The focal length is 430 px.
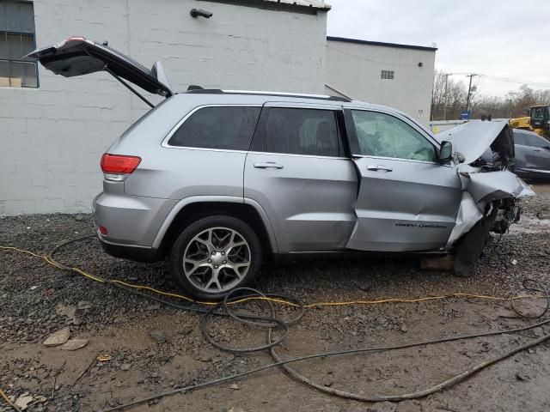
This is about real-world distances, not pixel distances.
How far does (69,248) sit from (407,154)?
13.8ft

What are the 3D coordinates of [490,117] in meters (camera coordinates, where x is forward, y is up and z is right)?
(5.10, 1.05, 2.55)

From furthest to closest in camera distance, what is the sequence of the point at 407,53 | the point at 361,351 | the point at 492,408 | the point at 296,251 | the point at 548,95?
the point at 548,95 → the point at 407,53 → the point at 296,251 → the point at 361,351 → the point at 492,408

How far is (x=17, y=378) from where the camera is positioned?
9.34 ft

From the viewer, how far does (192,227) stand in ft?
12.2

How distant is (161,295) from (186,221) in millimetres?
791

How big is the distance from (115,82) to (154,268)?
403 cm

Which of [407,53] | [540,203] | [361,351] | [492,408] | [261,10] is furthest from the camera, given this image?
[407,53]

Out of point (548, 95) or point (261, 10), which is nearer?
point (261, 10)

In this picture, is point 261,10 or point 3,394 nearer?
point 3,394

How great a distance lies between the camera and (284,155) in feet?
12.9

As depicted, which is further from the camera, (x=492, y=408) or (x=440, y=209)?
(x=440, y=209)

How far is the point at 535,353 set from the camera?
129 inches

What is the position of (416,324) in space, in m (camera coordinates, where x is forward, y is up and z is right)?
(3.72, -1.03, 1.22)

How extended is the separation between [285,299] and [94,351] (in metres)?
1.69

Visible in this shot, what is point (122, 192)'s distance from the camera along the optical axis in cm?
364

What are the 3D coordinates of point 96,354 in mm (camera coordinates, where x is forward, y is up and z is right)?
(3164, -1089, -1310)

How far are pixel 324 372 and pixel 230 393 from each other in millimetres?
669

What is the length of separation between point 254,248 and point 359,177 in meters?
1.18

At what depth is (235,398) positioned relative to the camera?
2715mm

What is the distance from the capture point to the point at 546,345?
3.40 m

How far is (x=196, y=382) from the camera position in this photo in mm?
2869

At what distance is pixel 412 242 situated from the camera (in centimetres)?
430
